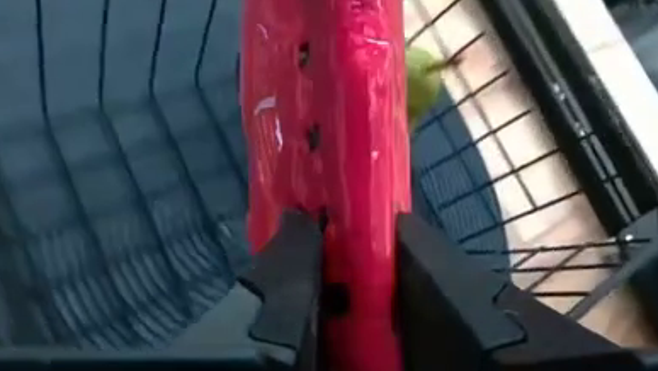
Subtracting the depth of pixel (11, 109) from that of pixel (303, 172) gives -16.3 cm.
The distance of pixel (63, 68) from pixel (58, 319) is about 12.7 cm.
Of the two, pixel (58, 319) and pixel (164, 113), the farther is pixel (164, 113).
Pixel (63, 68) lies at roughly 28.1 cm from the camera.
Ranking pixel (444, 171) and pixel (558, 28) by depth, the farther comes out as pixel (558, 28).
